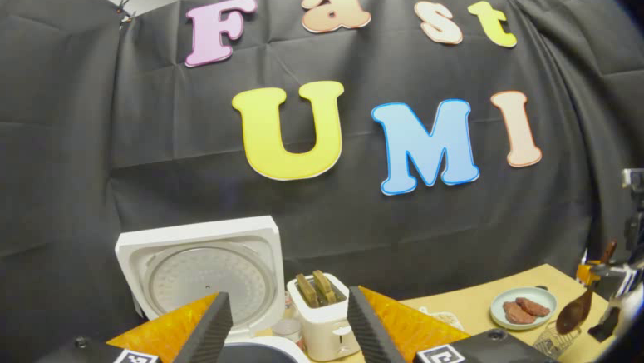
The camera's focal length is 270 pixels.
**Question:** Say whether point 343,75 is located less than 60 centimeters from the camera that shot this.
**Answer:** No

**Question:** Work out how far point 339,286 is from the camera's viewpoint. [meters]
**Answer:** 0.603 meters

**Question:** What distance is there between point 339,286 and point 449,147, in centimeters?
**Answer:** 57.8 centimeters

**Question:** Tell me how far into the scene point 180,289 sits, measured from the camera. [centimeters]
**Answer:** 35.0 centimeters

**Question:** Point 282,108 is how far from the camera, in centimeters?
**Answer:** 81.3 centimeters

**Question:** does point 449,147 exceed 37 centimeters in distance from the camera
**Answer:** Yes

